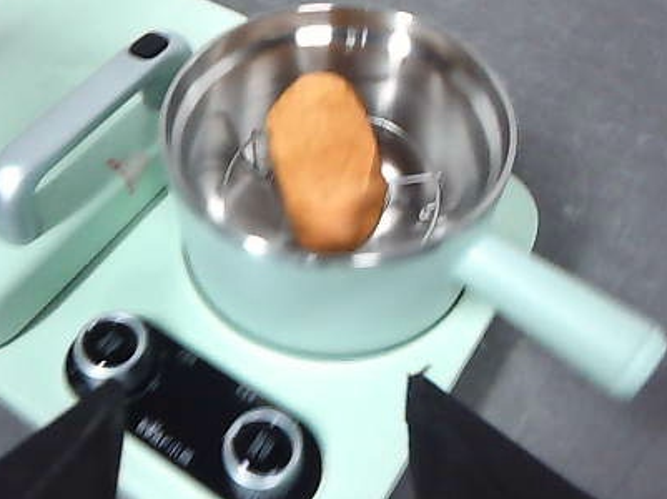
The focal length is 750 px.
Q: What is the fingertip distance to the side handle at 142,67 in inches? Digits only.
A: 10.9
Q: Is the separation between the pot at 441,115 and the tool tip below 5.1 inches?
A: No.
